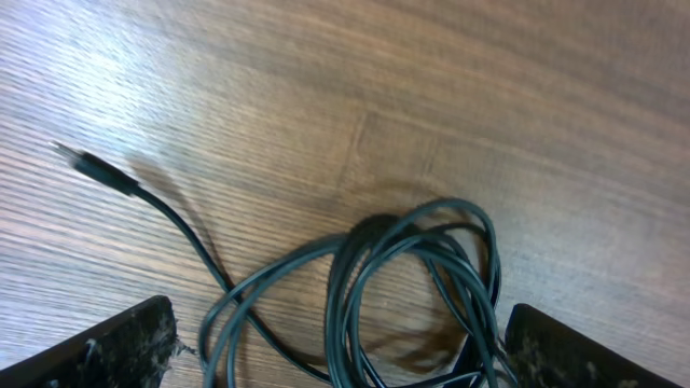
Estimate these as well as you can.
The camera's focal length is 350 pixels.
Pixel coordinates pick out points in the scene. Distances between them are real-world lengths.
Q1. Work out how far the spot at pixel (59, 97) is from the spot at pixel (642, 279).
A1. The estimated distance from the spot at pixel (642, 279) to the spot at pixel (59, 97) is 29.6 centimeters.

Q2. Work out how far the spot at pixel (437, 125) is from the spot at pixel (165, 340).
A2. The estimated distance from the spot at pixel (165, 340) to the spot at pixel (437, 125) is 13.7 centimeters.

Q3. Work out how far the spot at pixel (612, 371) is from the spot at pixel (454, 189).
A3. The estimated distance from the spot at pixel (454, 189) to the spot at pixel (612, 371) is 11.4 centimeters.

Q4. From the viewpoint of this shot, is the spot at pixel (454, 189) under 30 centimeters away? Yes or no?
A4. yes

Q5. Between the spot at pixel (612, 371) and the spot at pixel (59, 97), which is at greater depth?
A5. Between the spot at pixel (612, 371) and the spot at pixel (59, 97), the object deeper in the scene is the spot at pixel (59, 97).

Q6. Estimate the distance between the camera and the spot at pixel (169, 195).
A6. From the viewpoint of this photo, the spot at pixel (169, 195) is 14.9 centimeters away.

